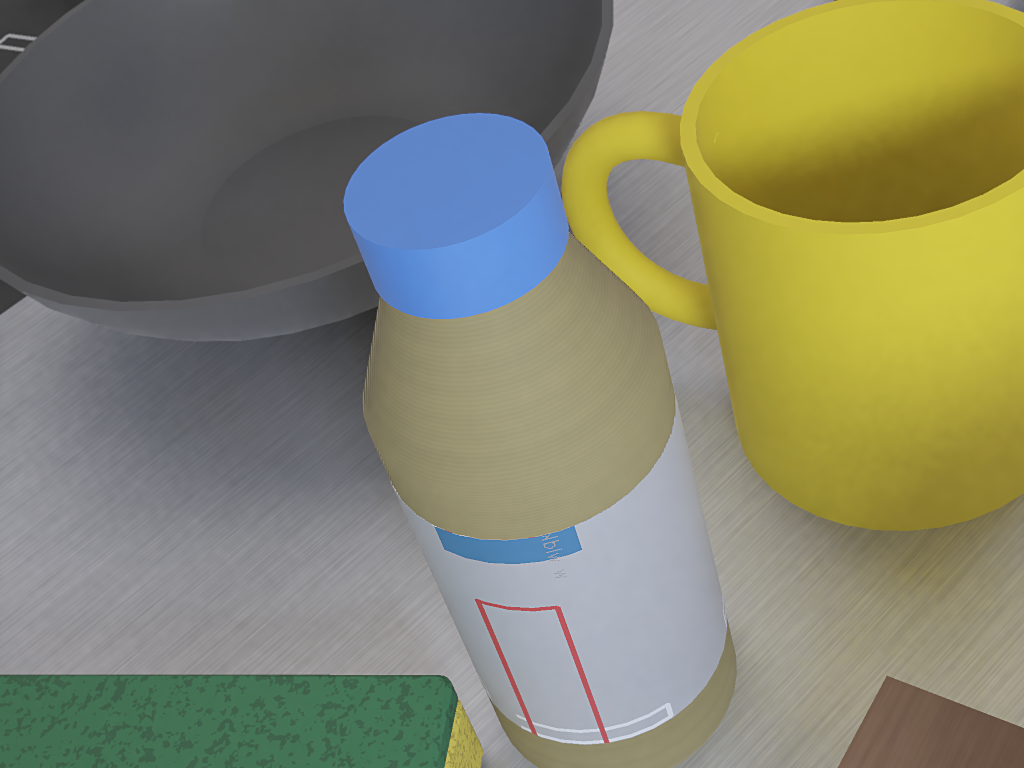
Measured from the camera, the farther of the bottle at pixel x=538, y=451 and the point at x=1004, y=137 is the point at x=1004, y=137.
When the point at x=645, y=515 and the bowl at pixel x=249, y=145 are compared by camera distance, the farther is the bowl at pixel x=249, y=145.
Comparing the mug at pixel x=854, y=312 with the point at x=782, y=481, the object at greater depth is the point at x=782, y=481.
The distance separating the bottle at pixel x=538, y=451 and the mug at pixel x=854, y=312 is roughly 7.6 centimetres.
